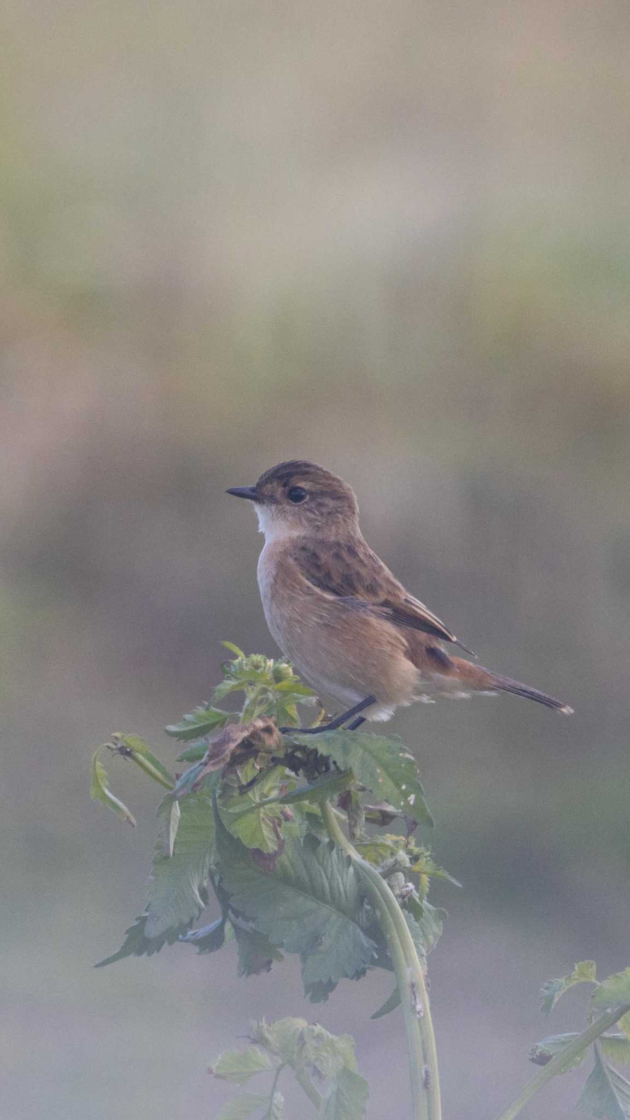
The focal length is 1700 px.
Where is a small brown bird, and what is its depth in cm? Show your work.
Pixel: (352, 605)
Edge pixels: (248, 487), (564, 712)
Apparent size = √((564 - 248)² + (712 - 487)²) = 388 px
Actual size ≈ 11.5 cm
Distance = focal length · actual size / apparent size = 1700 · 11.5 / 388 = 50.4 cm
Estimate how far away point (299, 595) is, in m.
0.502
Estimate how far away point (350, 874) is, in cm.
33.4
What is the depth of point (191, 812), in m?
0.348
